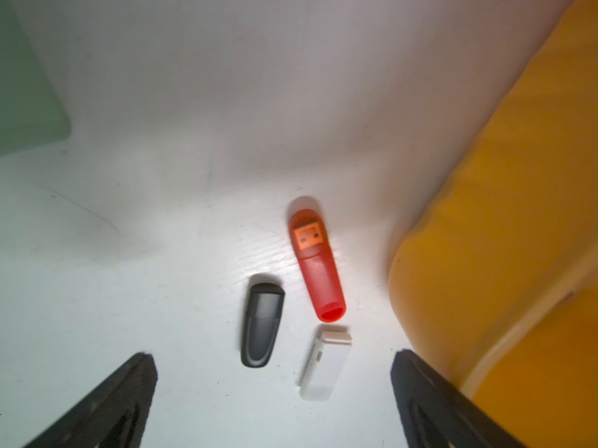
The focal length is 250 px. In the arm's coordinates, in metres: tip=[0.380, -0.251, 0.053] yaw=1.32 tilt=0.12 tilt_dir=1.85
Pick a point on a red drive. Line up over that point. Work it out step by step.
Red drive: pixel (317, 268)
Spot straight below the gripper: (269, 297)
Gap right in the image ≈ 0.023 m
Gap up in the image ≈ 0.016 m
Image right, in the arm's axes = (cos(yaw), sin(yaw)) = (cos(1.32), sin(1.32)) = (0.248, 0.969)
Image up, in the arm's axes = (-sin(yaw), cos(yaw)) = (-0.969, 0.248)
Move = gap right * image right + gap up * image up = 0.023 * (0.248, 0.969) + 0.016 * (-0.969, 0.248) = (-0.010, 0.026) m
Target = tip + move = (0.380, -0.251) + (-0.010, 0.026) = (0.370, -0.225) m
Length of the move = sqrt((-0.010)^2 + 0.026^2) = 0.028 m
Lined up already (within 0.02 m)? 0.028 >= 0.02, so no
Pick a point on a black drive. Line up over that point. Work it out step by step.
Black drive: pixel (262, 326)
Spot straight below the gripper: (269, 297)
Gap right in the image ≈ -0.004 m
Gap up in the image ≈ -0.017 m
Image right, in the arm's axes = (cos(yaw), sin(yaw)) = (cos(1.32), sin(1.32)) = (0.248, 0.969)
Image up, in the arm's axes = (-sin(yaw), cos(yaw)) = (-0.969, 0.248)
Move = gap right * image right + gap up * image up = -0.004 * (0.248, 0.969) + (-0.017) * (-0.969, 0.248) = (0.015, -0.008) m
Target = tip + move = (0.380, -0.251) + (0.015, -0.008) = (0.395, -0.259) m
Length of the move = sqrt(0.015^2 + (-0.008)^2) = 0.017 m
Lined up already (within 0.02 m)? 0.017 < 0.02, so yes
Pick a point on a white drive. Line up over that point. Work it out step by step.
White drive: pixel (324, 365)
Spot straight below the gripper: (269, 297)
Gap right in the image ≈ 0.033 m
Gap up in the image ≈ -0.052 m
Image right, in the arm's axes = (cos(yaw), sin(yaw)) = (cos(1.32), sin(1.32)) = (0.248, 0.969)
Image up, in the arm's axes = (-sin(yaw), cos(yaw)) = (-0.969, 0.248)
Move = gap right * image right + gap up * image up = 0.033 * (0.248, 0.969) + (-0.052) * (-0.969, 0.248) = (0.059, 0.019) m
Target = tip + move = (0.380, -0.251) + (0.059, 0.019) = (0.439, -0.232) m
Length of the move = sqrt(0.059^2 + 0.019^2) = 0.062 m
Lined up already (within 0.02 m)? 0.062 >= 0.02, so no
